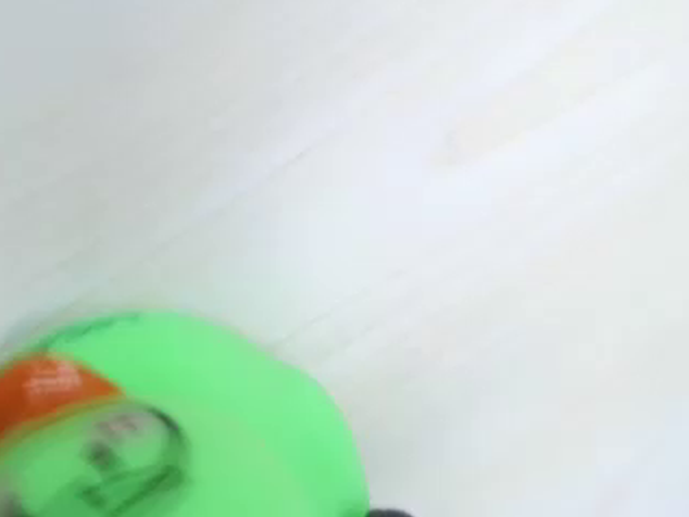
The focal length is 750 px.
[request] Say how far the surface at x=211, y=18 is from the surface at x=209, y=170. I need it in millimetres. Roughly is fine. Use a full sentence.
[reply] A string stretched from the surface at x=211, y=18 to the surface at x=209, y=170 would measure 32mm.
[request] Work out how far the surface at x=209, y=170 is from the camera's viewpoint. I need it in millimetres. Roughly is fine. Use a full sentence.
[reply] The distance between the lens and the surface at x=209, y=170 is 145mm.
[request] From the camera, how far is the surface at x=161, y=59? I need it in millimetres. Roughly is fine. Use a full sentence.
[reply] The distance between the lens and the surface at x=161, y=59 is 148mm.
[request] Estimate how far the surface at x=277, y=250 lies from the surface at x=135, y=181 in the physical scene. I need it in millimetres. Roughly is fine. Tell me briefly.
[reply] Straight-line distance, the surface at x=135, y=181 to the surface at x=277, y=250: 30mm.
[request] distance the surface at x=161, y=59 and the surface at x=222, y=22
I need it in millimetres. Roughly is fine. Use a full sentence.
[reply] Taking depth into account, the surface at x=161, y=59 and the surface at x=222, y=22 are 15mm apart.
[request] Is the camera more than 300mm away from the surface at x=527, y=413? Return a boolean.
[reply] False
